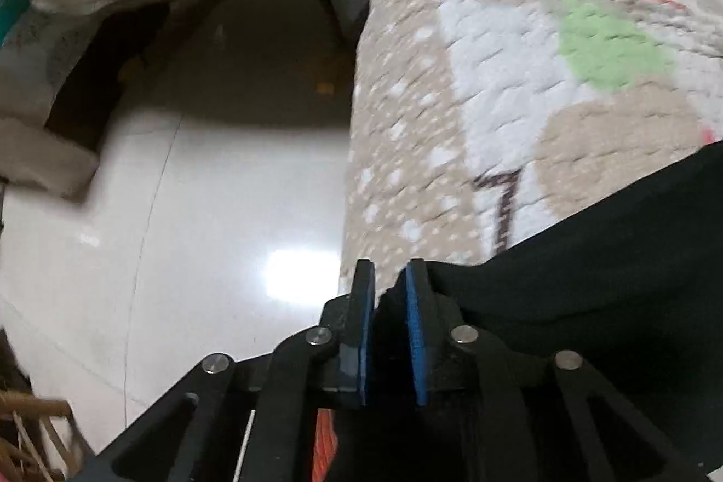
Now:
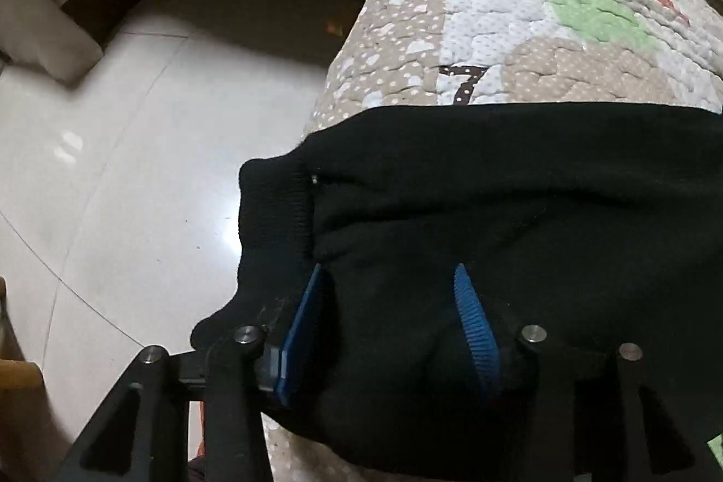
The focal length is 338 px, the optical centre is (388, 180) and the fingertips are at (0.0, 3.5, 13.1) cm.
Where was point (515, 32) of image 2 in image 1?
[537, 112]
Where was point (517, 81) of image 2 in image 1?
[553, 178]
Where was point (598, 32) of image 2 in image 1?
[617, 76]
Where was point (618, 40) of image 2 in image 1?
[636, 75]
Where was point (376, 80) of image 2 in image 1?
[406, 203]
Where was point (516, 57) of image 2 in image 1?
[546, 147]
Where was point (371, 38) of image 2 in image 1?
[384, 144]
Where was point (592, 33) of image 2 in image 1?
[612, 80]
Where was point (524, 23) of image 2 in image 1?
[543, 95]
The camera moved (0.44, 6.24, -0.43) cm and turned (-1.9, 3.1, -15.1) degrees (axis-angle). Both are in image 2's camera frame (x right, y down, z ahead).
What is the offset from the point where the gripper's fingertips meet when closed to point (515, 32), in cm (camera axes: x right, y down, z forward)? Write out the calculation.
In image 1: (537, 112)
Lens distortion: too large to triangulate
Depth ≈ 16.7 cm
Right of the camera ≈ 7.1 cm
Down from the camera ≈ -8.3 cm
From the fingertips = (right, down, depth) - fingertips = (7.1, -8.3, 16.7) - (0.0, 3.5, 13.1) = (7.1, -11.8, 3.6) cm
If I closed now, would that point be between the fingertips? no
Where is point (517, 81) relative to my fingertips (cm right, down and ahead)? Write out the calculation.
In image 1: (553, 178)
Lens distortion: too large to triangulate
Depth ≈ 15.3 cm
Right of the camera ≈ 6.4 cm
Down from the camera ≈ -4.9 cm
From the fingertips = (right, down, depth) - fingertips = (6.4, -4.9, 15.3) - (0.0, 3.5, 13.1) = (6.4, -8.4, 2.2) cm
If I closed now, would that point be between the fingertips? no
